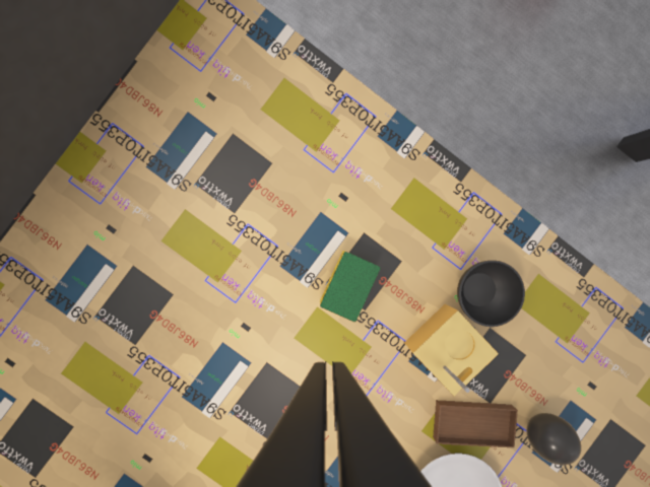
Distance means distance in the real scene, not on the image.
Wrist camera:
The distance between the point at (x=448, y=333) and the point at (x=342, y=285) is 7 inches.
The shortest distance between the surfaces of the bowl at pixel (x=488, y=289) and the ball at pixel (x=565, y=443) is 6 inches.
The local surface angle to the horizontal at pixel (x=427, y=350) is 1 deg.
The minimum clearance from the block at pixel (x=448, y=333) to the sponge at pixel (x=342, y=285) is 4 inches.
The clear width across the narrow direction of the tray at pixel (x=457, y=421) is 2 inches.
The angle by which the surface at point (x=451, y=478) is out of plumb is 90 deg.
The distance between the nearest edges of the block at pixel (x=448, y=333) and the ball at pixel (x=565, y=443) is 5 inches.
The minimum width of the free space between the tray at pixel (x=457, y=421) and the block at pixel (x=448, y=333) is 1 inch.
